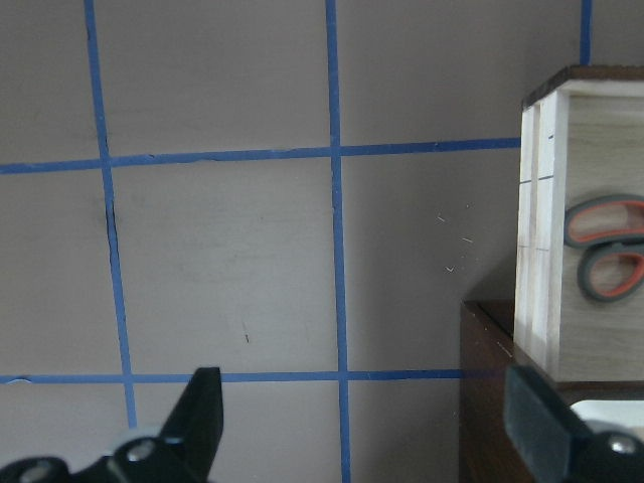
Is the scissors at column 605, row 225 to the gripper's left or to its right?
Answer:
Should be right.
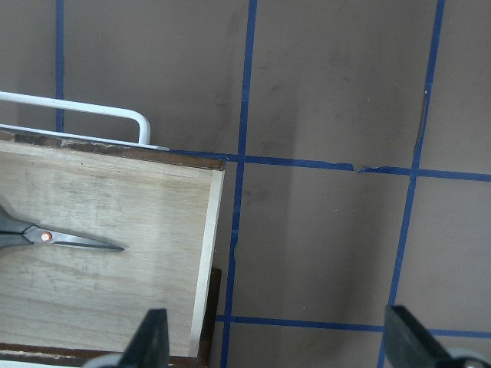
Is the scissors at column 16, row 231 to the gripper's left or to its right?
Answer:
Should be left.
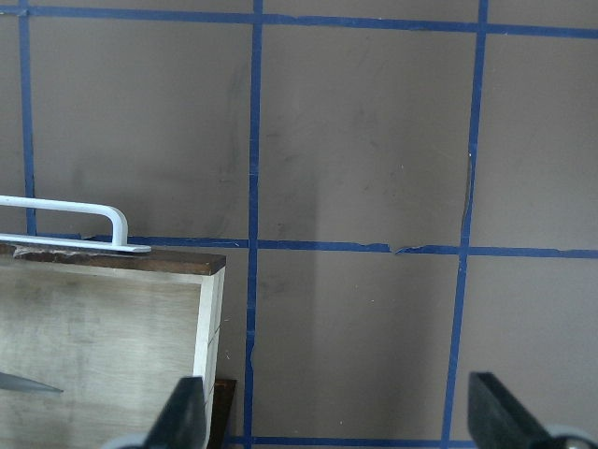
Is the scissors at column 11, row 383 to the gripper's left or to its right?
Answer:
Should be left.
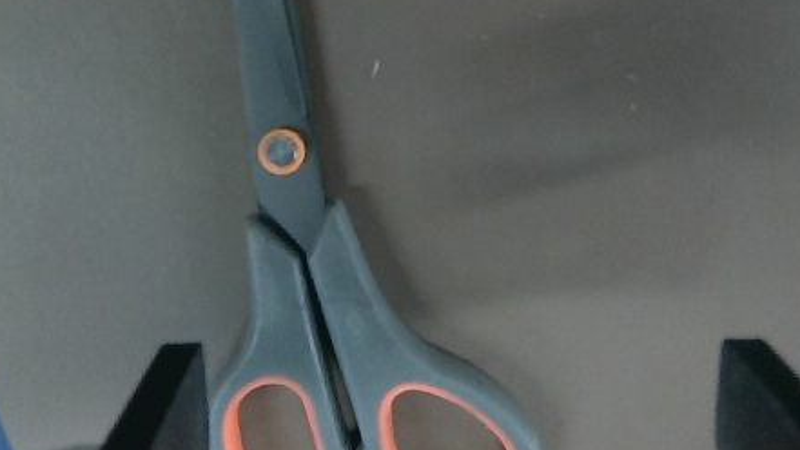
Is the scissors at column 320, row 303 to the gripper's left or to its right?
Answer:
Should be left.
